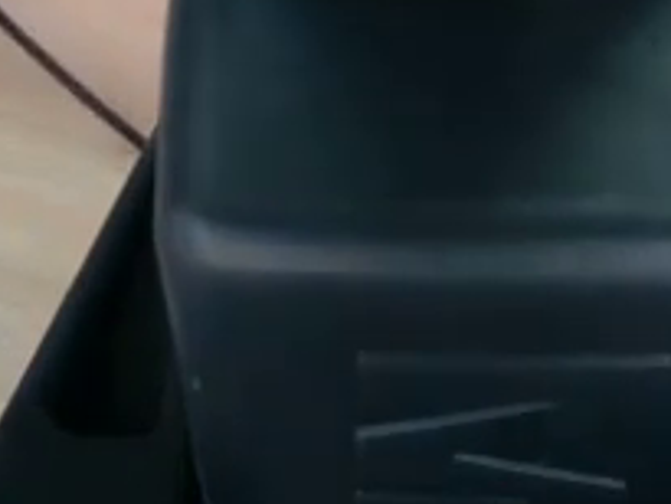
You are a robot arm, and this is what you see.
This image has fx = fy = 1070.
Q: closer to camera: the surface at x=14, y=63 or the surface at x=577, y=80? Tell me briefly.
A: The surface at x=577, y=80 is nearer.
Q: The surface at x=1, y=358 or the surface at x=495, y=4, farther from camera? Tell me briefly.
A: The surface at x=1, y=358.
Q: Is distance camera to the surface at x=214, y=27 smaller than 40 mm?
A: no
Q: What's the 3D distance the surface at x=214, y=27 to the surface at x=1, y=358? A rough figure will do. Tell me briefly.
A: Estimated: 255 mm.
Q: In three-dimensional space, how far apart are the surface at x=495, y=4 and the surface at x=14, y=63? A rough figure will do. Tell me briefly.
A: It comes to 384 mm.
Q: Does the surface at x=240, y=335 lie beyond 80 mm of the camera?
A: no
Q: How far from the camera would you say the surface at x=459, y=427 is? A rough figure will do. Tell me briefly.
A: Somewhere near 67 mm.
